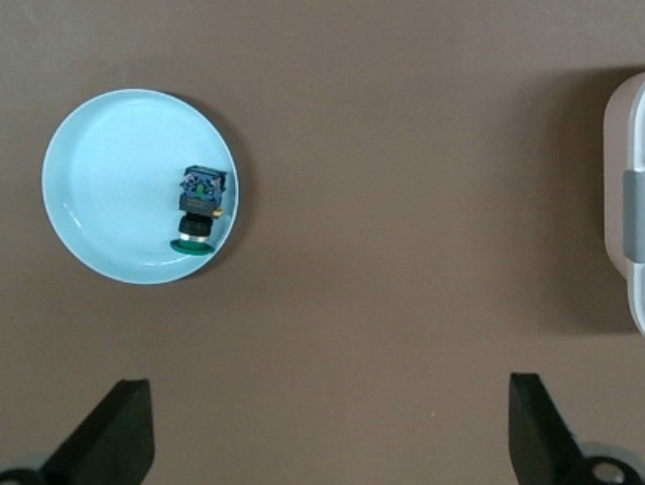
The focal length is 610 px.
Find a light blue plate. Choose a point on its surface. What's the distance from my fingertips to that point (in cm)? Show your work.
Where the fingertips would meet: pixel (334, 386), depth ≈ 16.4 cm
Light blue plate: pixel (120, 186), depth ≈ 57.9 cm
Forward = object depth − fingertip depth = 57.9 − 16.4 = 41.5 cm
Right of the fingertips ≈ -23.2 cm
Down from the fingertips ≈ -3.5 cm
Straight-line distance = √(forward² + right² + down²) = √(41.5² + (-23.2)² + (-3.5)²) = 47.7 cm
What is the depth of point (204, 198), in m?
0.550
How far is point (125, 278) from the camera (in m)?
0.574
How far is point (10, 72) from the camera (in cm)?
56.9
